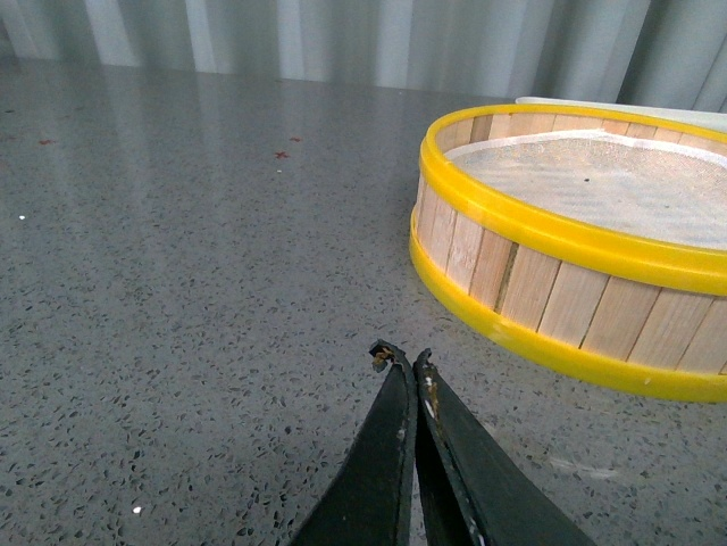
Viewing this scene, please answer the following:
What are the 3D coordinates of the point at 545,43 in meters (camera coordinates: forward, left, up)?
(0.648, -0.264, 0.340)

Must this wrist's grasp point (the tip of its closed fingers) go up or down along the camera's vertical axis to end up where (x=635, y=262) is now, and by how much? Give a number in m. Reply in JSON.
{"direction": "up", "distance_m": 0.027}

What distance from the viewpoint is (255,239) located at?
0.277 m

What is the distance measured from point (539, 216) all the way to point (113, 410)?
174 mm

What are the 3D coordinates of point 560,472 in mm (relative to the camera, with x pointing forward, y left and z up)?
(154, -68, -66)

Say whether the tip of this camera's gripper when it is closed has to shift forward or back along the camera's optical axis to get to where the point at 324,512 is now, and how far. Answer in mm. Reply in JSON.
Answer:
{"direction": "back", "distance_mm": 42}

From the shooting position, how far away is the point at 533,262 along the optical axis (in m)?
0.180

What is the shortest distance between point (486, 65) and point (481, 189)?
1.877ft

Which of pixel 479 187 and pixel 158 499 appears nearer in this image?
pixel 158 499

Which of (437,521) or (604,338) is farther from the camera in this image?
(604,338)

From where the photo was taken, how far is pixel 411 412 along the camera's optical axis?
81 mm

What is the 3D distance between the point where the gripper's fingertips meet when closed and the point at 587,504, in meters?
0.092

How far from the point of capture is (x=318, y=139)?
45.3 centimetres

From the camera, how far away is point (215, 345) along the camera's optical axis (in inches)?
7.75

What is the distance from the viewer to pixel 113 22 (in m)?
0.672

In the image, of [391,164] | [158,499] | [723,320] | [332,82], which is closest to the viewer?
[158,499]

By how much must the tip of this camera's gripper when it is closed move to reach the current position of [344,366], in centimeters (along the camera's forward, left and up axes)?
(8.9, 1.7, -1.5)

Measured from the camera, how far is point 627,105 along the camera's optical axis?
68.7cm

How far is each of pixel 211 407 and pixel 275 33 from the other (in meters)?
0.658

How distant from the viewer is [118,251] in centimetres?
25.8

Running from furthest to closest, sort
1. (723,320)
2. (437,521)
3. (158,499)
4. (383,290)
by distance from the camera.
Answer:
(383,290) > (723,320) > (158,499) > (437,521)

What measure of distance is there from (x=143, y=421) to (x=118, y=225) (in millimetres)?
166

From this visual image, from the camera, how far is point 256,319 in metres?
0.213

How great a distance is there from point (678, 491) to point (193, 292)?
0.216m

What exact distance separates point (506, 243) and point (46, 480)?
0.182m

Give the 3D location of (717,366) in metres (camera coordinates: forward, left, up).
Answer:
(0.175, -0.138, -0.034)

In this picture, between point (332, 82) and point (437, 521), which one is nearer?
point (437, 521)
